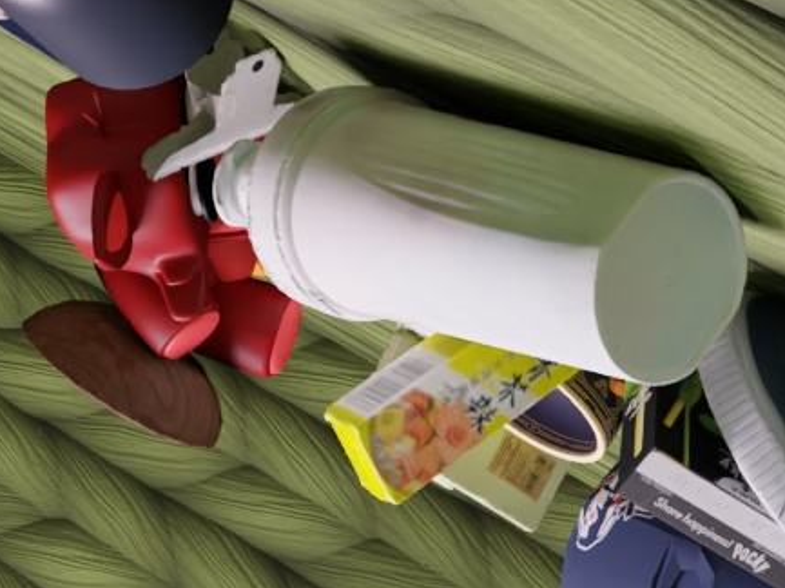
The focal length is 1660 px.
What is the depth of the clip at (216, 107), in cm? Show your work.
Opposite edges: (142, 164), (290, 99)
Actual span across the view ≈ 7.3 cm
Apparent span = √((290 − 142)² + (164 − 99)²) = 162 px
Distance = focal length × actual span / apparent span = 1660 × 7.3 / 162 = 74.8 cm
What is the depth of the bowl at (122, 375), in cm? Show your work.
Opposite edges: (32, 314), (217, 442)
Actual span across the view ≈ 11.7 cm
Apparent span = √((217 − 32)² + (442 − 314)²) = 225 px
Distance = focal length × actual span / apparent span = 1660 × 11.7 / 225 = 86.3 cm
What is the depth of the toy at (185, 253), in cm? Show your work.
Opposite edges: (81, 80), (228, 363)
Actual span across the view ≈ 15.8 cm
Apparent span = √((228 − 81)² + (363 − 80)²) = 319 px
Distance = focal length × actual span / apparent span = 1660 × 15.8 / 319 = 82.2 cm
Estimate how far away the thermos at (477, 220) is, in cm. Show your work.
Opposite edges: (214, 169), (736, 307)
Actual span across the view ≈ 20.3 cm
Apparent span = √((736 − 214)² + (307 − 169)²) = 540 px
Distance = focal length × actual span / apparent span = 1660 × 20.3 / 540 = 62.4 cm
